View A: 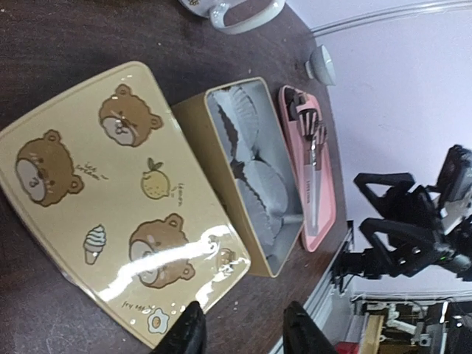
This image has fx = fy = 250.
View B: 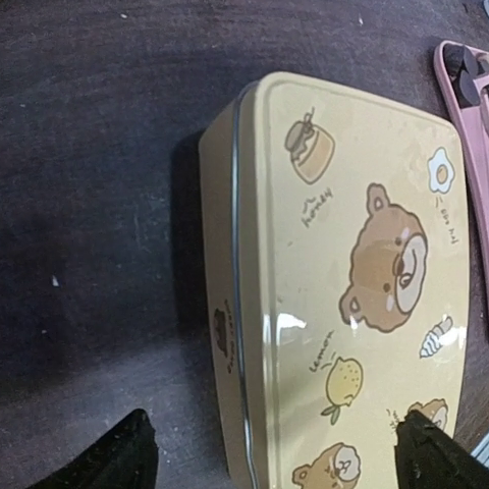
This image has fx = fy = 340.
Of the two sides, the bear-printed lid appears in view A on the left.
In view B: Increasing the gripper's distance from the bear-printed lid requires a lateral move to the left.
